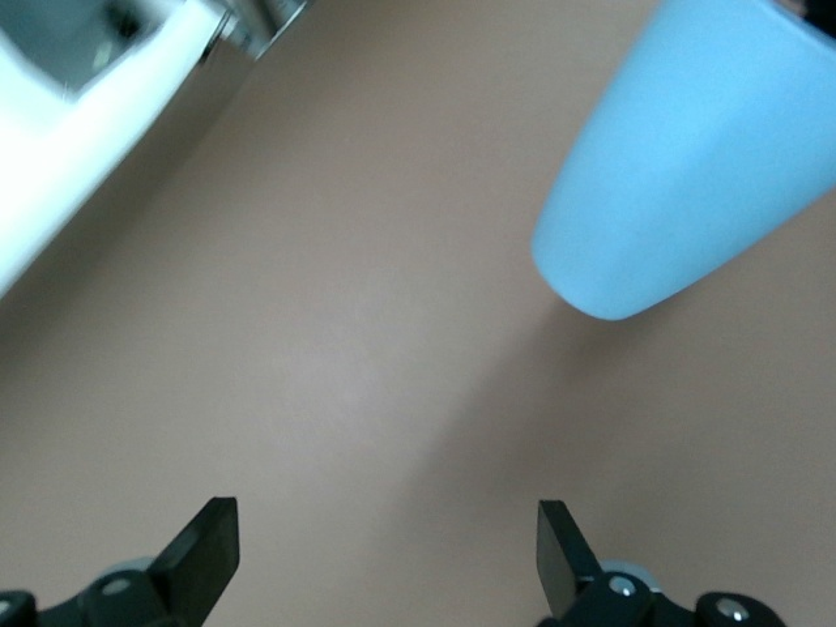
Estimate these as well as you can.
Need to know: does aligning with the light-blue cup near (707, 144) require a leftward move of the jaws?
No
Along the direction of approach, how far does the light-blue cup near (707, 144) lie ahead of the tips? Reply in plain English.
The approach-axis offset between the TCP and the light-blue cup near (707, 144) is 14 millimetres.
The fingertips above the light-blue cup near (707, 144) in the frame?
No.
